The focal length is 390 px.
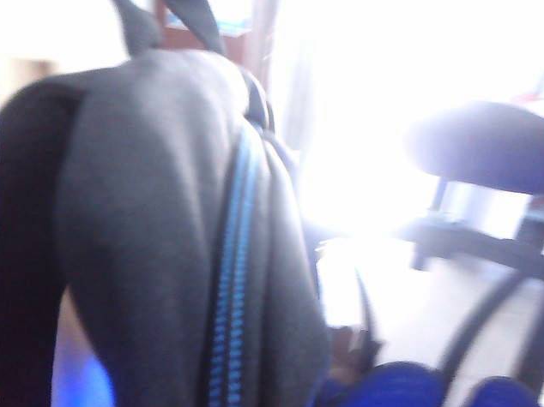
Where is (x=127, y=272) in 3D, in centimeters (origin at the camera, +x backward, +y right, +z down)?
(-7.2, -2.7, 1.3)

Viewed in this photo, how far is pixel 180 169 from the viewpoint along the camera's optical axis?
0.272 feet

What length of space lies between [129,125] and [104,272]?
0.099ft

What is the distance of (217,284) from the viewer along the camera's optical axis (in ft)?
0.274

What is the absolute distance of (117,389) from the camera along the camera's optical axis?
2.86 inches

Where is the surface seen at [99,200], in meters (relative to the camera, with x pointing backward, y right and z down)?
(-0.074, -0.032, -0.001)

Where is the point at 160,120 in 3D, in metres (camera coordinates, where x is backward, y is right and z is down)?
(-0.085, -0.024, -0.018)

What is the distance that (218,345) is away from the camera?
8.1 centimetres

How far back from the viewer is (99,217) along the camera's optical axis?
0.073m

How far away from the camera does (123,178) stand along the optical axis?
0.251ft

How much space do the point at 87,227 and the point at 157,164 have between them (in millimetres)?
18

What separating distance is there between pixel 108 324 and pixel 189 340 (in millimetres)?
15

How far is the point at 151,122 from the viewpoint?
0.083m

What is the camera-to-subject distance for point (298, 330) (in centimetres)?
8.8

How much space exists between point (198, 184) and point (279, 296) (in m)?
0.032

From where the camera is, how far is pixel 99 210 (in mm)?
73
